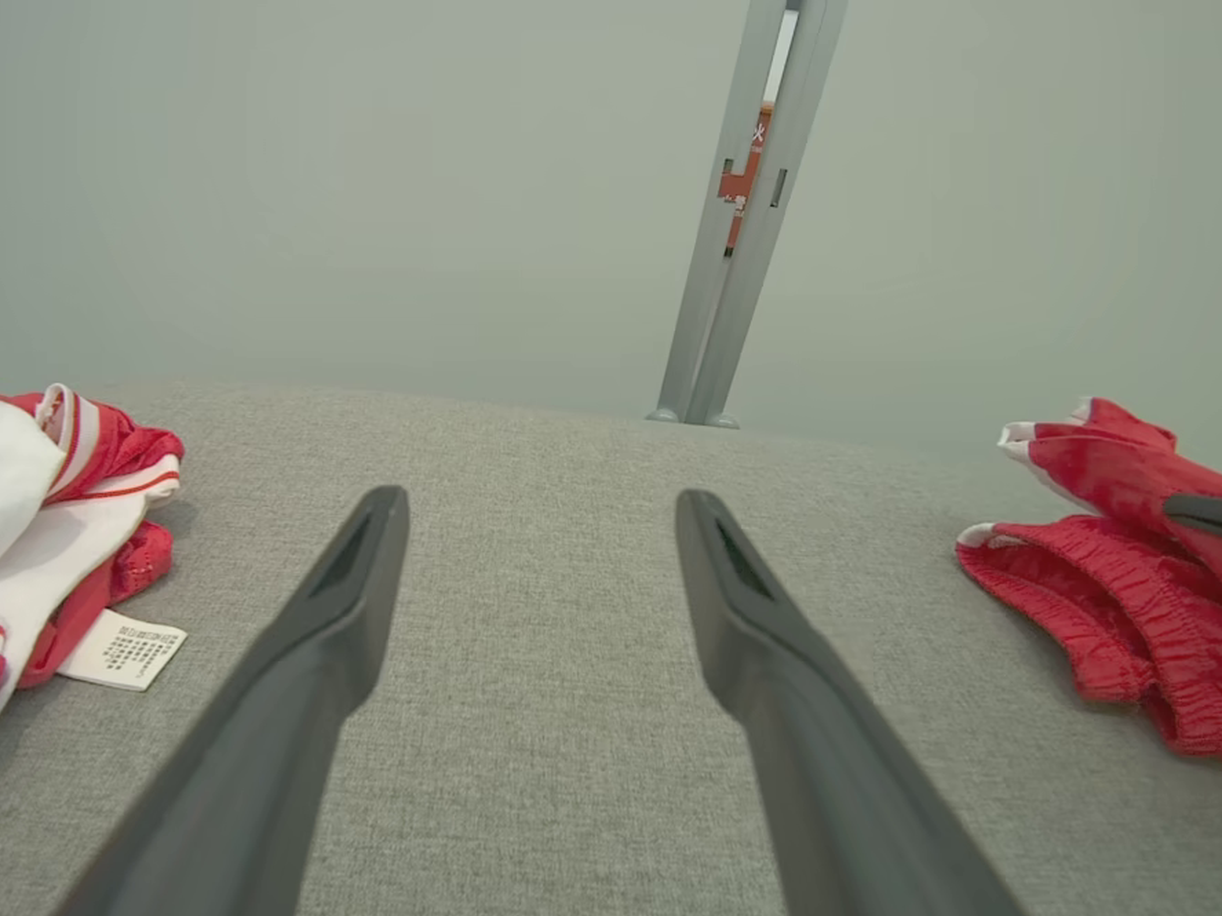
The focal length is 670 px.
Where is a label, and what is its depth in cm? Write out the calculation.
Pixel: (126, 649)
Edges: (113, 686), (131, 618)
Apparent size = √((131 - 113)² + (686 - 618)²) = 70 px
Real size ≈ 2.4 cm
Depth = focal length · real size / apparent size = 670 · 2.4 / 70 = 23.0 cm
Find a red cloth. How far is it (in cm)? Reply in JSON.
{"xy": [1215, 628], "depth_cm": 22.6}
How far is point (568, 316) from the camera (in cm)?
70.3
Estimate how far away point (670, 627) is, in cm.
26.4
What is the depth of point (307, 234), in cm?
66.3
